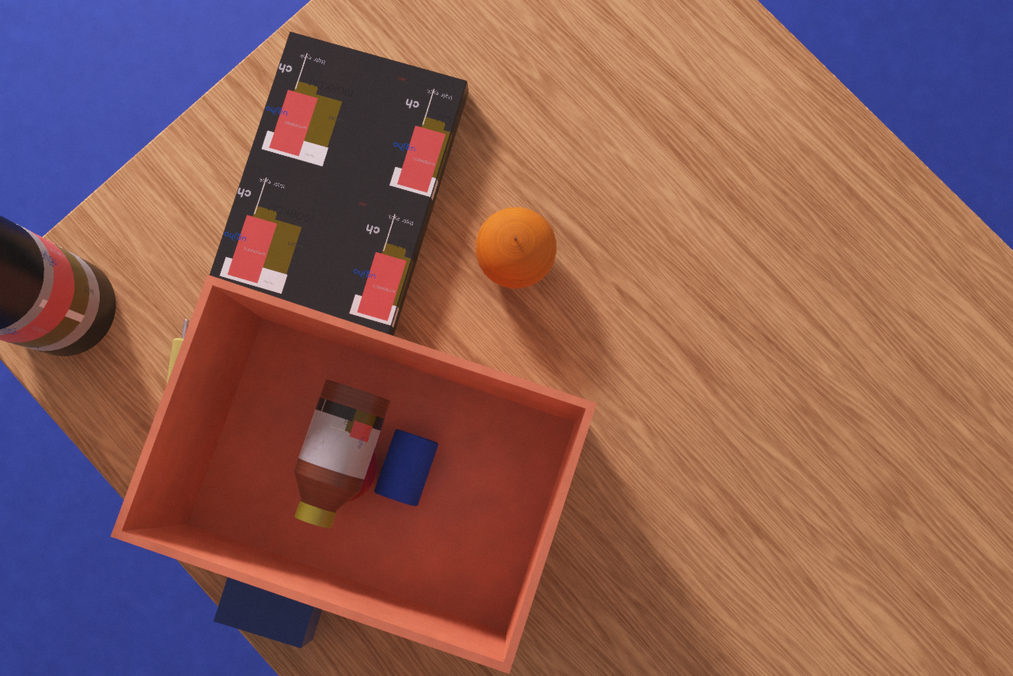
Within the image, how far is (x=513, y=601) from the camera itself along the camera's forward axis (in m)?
0.981

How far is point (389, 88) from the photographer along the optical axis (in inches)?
39.89

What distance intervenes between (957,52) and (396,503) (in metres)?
1.347

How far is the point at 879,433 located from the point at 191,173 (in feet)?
2.121

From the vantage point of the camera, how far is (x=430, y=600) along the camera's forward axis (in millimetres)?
982

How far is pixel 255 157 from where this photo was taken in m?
1.007

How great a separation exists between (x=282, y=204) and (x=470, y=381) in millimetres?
232

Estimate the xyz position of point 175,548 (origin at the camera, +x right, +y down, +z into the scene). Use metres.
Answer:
(-0.237, 0.151, 0.827)

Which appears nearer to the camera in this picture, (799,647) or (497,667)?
(497,667)

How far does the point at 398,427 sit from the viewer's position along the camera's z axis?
100.1 centimetres

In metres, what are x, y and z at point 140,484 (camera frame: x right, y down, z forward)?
(-0.264, 0.106, 0.835)

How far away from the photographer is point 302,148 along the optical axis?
1007mm

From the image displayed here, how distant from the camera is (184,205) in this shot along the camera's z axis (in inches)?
40.64

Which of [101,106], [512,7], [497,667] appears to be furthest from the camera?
[101,106]

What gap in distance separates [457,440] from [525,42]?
0.364 metres

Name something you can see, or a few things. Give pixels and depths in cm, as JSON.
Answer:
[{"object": "bottle", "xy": [337, 450], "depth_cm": 88.1}, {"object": "block", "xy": [267, 613], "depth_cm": 93.2}]

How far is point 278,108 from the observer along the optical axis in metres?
1.012

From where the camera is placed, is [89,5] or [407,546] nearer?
[407,546]
